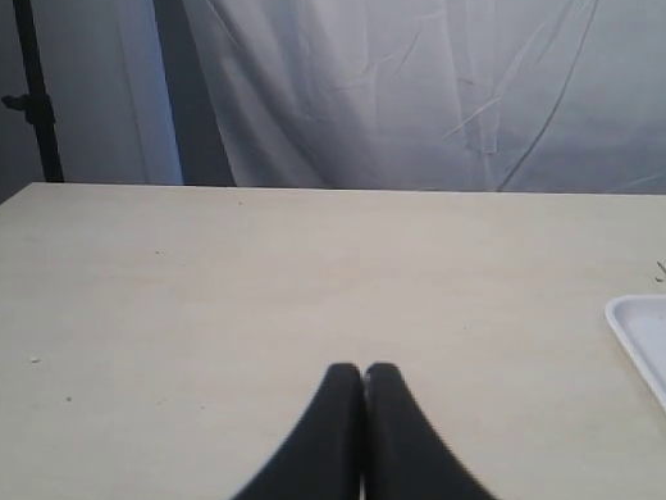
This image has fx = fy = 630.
- In this picture, how far from the camera is the dark stand at (31, 76)?
[a] 7.5 inches [b] 29.4 inches [c] 14.9 inches
- b
- Which one is deeper in the image, the spot at pixel (611, 113) or the spot at pixel (471, 222)?
[a] the spot at pixel (611, 113) [b] the spot at pixel (471, 222)
- a
- Between the spot at pixel (136, 17) and the dark stand at (31, 76), how far is it?
[a] 7.7 inches [b] 4.9 inches
- a
- Find the distance between the spot at pixel (94, 14) and the spot at pixel (176, 375).
[a] 25.8 inches [b] 15.5 inches
- a
- the depth at the spot at pixel (136, 17)?
[a] 116.4 inches [b] 34.7 inches [c] 51.9 inches [d] 77.7 inches
- b
- distance from camera to the spot at pixel (94, 14)?
[a] 34.8 inches [b] 70.4 inches
- a
- I'm trying to tell which is farther from the camera, the spot at pixel (176, 375) or the spot at pixel (519, 228).
[a] the spot at pixel (519, 228) [b] the spot at pixel (176, 375)
- a
- Camera distance of the spot at pixel (542, 200)?
[a] 76.4 inches [b] 44.2 inches [c] 14.8 inches [d] 25.6 inches
- d
